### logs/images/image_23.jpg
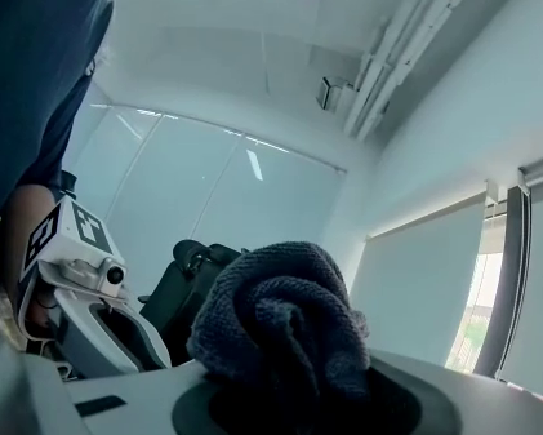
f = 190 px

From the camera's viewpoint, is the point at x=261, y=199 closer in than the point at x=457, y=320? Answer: No
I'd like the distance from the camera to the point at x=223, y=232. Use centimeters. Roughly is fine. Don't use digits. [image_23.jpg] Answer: One hundred eighty-four centimetres
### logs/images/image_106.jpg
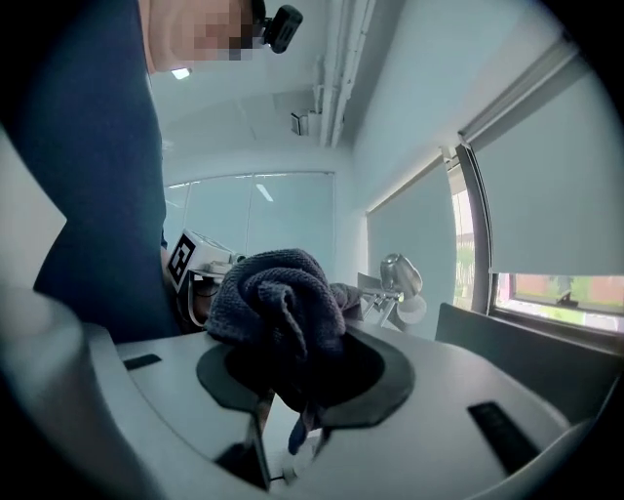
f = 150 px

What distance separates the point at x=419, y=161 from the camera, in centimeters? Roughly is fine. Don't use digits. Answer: Seventy centimetres
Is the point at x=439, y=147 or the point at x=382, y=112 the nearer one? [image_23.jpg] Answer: The point at x=439, y=147
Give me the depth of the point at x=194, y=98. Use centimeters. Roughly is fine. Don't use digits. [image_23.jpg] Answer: Two hundred twenty-eight centimetres
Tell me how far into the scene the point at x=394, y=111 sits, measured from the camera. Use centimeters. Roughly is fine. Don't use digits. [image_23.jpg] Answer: One hundred seventy-four centimetres
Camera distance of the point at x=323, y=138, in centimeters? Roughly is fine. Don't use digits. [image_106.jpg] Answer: One hundred seventy-three centimetres
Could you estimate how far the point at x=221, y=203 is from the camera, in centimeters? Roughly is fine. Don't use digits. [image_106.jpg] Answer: One hundred eighty-five centimetres
